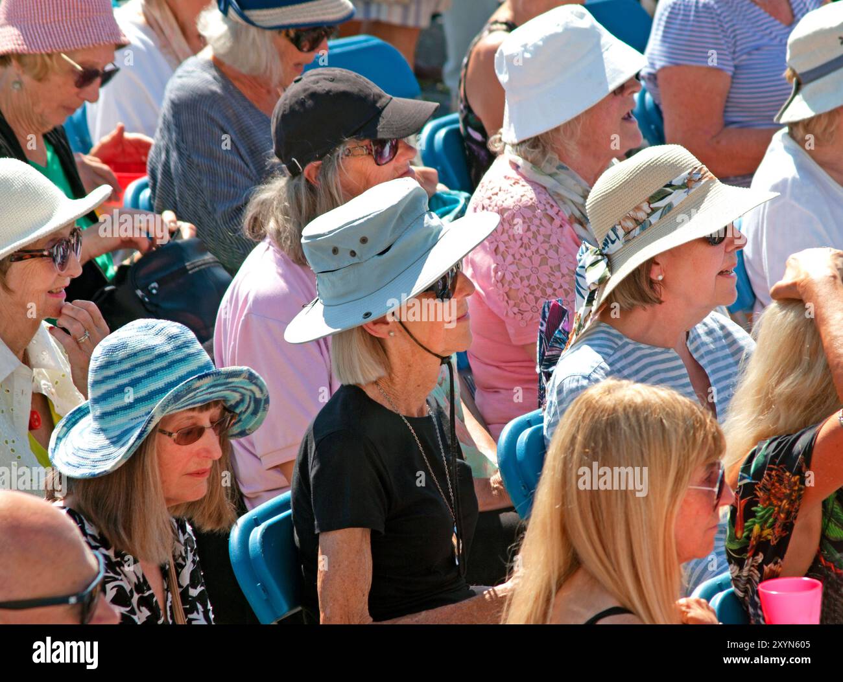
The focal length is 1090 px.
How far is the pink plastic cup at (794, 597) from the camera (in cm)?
217.8
